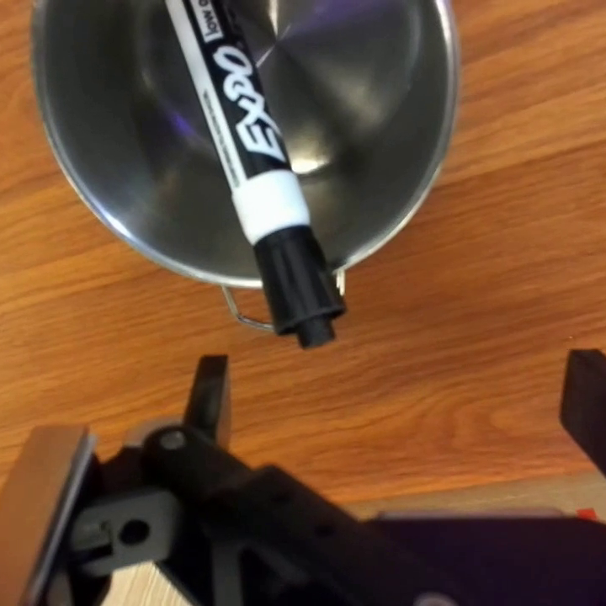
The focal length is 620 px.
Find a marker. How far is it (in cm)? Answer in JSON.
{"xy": [301, 291], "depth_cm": 14.2}
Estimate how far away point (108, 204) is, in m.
0.176
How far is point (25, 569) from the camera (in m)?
0.083
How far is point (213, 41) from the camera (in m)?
0.153
